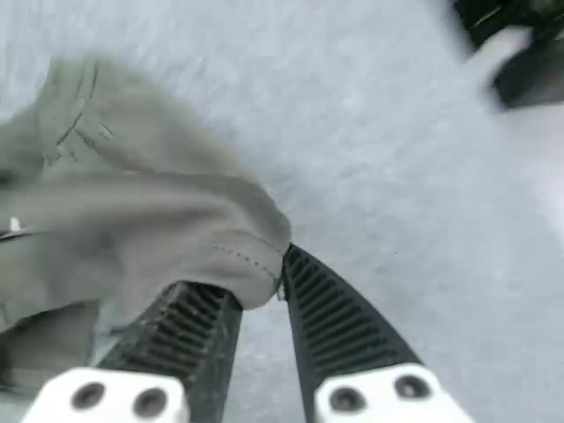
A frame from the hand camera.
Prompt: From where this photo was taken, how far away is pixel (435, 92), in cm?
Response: 35.7 centimetres

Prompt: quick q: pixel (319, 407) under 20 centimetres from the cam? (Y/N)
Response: Y

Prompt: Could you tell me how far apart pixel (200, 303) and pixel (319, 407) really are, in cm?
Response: 4.2 centimetres

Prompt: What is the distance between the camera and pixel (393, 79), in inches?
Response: 13.4 inches

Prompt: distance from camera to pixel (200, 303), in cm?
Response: 10.2 centimetres

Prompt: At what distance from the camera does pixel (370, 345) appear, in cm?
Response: 8.9 centimetres

